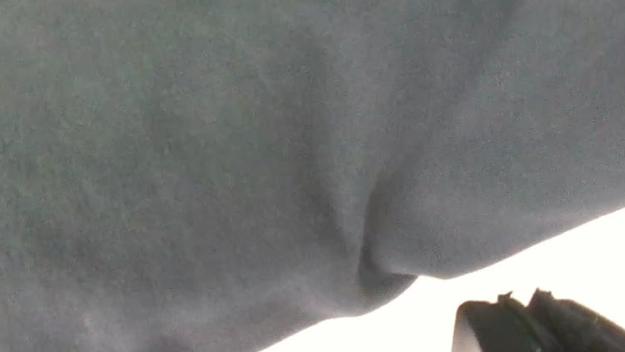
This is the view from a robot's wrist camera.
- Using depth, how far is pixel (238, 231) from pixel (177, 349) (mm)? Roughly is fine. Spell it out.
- thirty-four millimetres
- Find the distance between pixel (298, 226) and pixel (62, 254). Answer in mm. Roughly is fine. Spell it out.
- fifty-six millimetres
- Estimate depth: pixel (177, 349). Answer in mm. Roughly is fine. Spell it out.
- one hundred eighty-four millimetres
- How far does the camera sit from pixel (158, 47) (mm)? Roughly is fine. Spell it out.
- one hundred seventy-one millimetres
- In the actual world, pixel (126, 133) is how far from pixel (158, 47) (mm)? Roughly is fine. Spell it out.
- twenty-one millimetres
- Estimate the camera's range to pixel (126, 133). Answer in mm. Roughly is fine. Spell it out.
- one hundred seventy millimetres
